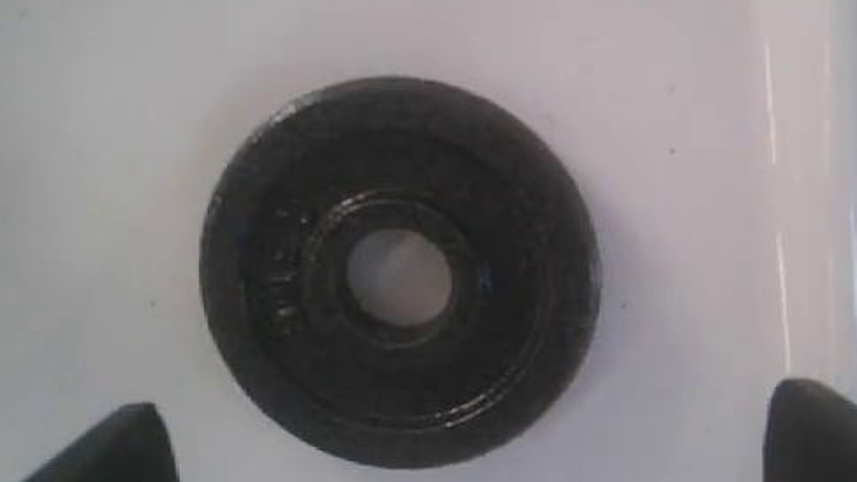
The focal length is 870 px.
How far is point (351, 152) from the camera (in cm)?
19.8
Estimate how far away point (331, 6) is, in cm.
20.8
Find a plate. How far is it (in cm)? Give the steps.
Location: (514, 342)
Endpoints: (199, 273), (599, 273)
Span in pixels = 599 - 199 = 400 px
True span ≈ 9.3 cm
Distance = focal length × true span / span in pixels = 870 × 9.3 / 400 = 20.2 cm
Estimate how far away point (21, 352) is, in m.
0.23
